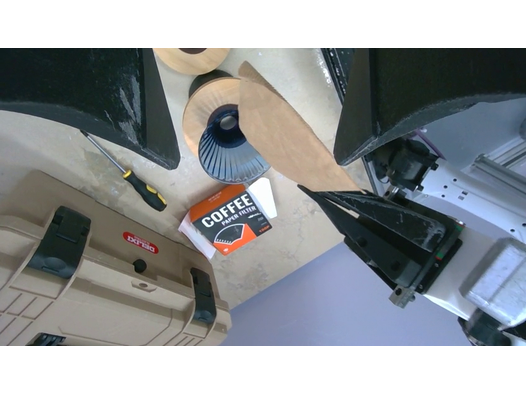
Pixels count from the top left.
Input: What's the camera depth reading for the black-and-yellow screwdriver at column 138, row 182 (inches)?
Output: 19.7 in
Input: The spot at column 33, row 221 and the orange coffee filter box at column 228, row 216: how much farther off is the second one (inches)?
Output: 7.7 in
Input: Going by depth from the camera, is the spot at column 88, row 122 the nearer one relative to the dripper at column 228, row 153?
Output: Yep
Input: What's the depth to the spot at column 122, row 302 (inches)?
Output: 15.8 in
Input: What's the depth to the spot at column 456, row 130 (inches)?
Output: 25.8 in
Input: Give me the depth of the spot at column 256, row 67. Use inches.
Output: 18.0 in
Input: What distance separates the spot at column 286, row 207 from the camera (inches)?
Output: 26.1 in
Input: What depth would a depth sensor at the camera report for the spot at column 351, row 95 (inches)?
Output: 4.6 in
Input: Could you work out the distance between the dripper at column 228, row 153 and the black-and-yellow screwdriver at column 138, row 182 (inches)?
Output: 9.2 in
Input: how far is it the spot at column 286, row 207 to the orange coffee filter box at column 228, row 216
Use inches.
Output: 6.6 in
